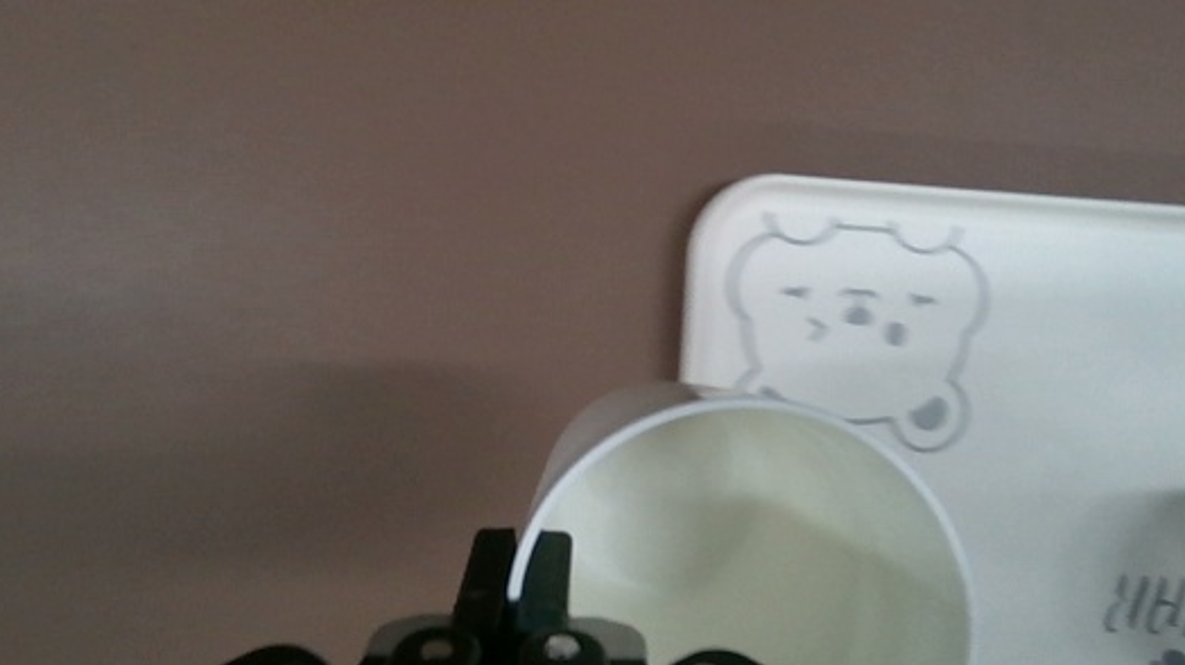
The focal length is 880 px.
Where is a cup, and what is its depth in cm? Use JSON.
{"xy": [736, 521], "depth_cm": 21.2}
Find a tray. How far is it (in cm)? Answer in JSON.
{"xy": [1073, 363], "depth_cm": 34.6}
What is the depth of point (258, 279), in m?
0.333
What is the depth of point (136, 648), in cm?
32.9
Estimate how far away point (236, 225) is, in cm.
33.3
